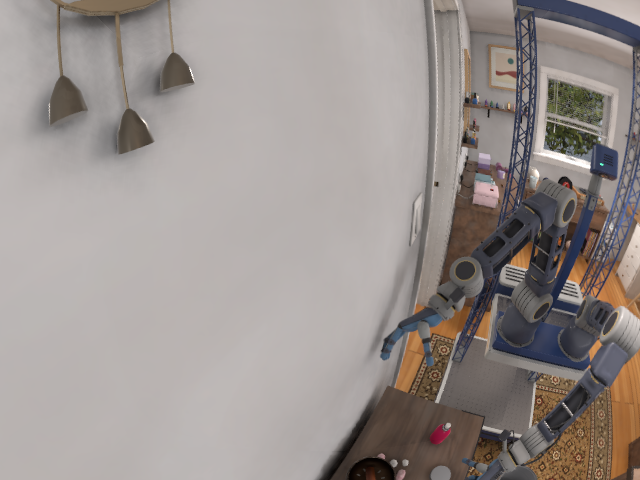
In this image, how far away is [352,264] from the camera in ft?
1.080

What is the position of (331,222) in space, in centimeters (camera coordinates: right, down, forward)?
(1.1, -1.7, 25.9)

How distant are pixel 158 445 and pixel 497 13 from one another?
9.213 ft

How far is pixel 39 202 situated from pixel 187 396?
5.76 inches

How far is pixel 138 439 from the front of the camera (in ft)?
0.359

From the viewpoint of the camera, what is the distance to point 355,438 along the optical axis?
79.0cm

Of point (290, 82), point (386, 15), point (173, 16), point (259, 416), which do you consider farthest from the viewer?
point (386, 15)

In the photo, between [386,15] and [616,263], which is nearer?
[386,15]

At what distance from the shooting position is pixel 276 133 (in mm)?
168

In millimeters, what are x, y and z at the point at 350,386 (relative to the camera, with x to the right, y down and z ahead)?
(61, 293, 483)

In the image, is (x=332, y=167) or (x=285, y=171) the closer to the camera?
(x=285, y=171)

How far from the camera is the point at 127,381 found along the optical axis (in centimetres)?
10.5

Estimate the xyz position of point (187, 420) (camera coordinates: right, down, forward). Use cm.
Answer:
(-9.4, 12.9, 14.6)

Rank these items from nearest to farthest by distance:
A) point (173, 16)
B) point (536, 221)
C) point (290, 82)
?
point (173, 16) < point (290, 82) < point (536, 221)

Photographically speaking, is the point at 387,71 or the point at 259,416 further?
the point at 387,71

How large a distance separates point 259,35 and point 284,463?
1.639ft

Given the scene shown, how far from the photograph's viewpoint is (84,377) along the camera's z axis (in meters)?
0.083

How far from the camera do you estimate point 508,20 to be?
1377mm

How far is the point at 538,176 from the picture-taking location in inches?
87.22

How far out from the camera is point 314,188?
22.1cm

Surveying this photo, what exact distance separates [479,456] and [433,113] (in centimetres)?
162.2

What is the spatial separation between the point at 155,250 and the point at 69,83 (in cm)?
8.6

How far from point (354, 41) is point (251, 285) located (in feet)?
0.812
